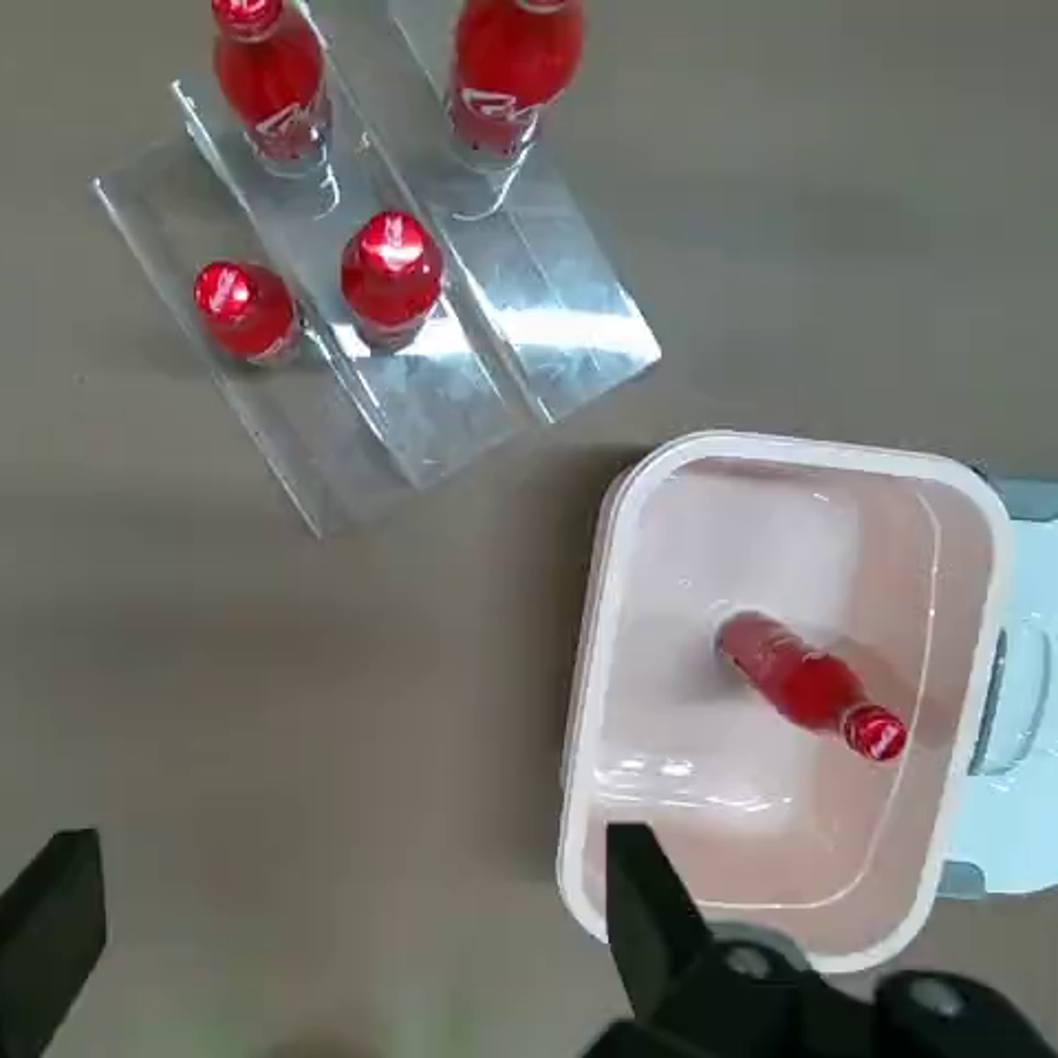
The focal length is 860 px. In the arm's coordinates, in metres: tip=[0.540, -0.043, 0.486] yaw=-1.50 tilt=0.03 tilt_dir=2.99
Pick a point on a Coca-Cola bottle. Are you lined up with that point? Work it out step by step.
Coca-Cola bottle: at (516, 45)
Going straight down, the gripper lands at: (403, 511)
Offset right in the image ~ 0.049 m
Offset up in the image ~ 0.211 m
Image right, in the arm's axes = (cos(yaw), sin(yaw)) = (cos(-1.50), sin(-1.50)) = (0.071, -0.997)
Image up, in the arm's axes = (-sin(yaw), cos(yaw)) = (0.997, 0.071)
Move = offset right * image right + offset up * image up = 0.049 * (0.071, -0.997) + 0.211 * (0.997, 0.071) = (0.214, -0.034) m
New position = tip + move = (0.540, -0.043) + (0.214, -0.034) = (0.754, -0.077) m
Distance to move = sqrt(0.214**2 + (-0.034)**2) = 0.217 m
Lined up (within 0.02 m)? 0.217 >= 0.02, so no
